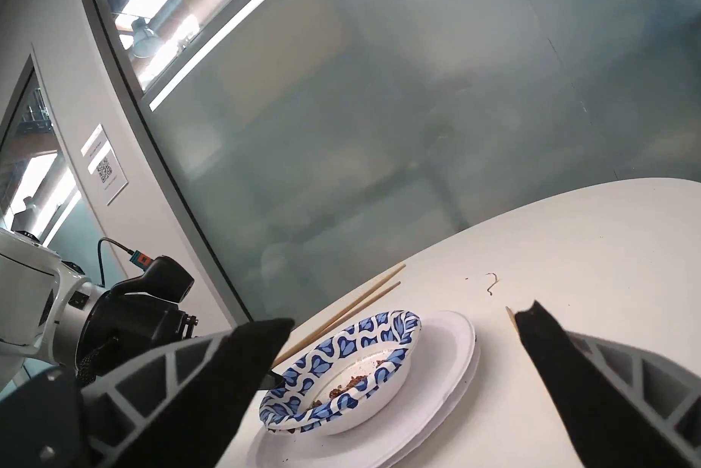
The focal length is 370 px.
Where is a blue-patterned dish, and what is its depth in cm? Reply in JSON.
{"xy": [374, 348], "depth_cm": 43.3}
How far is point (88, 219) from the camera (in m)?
1.673
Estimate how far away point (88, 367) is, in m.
0.237
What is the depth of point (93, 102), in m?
1.341
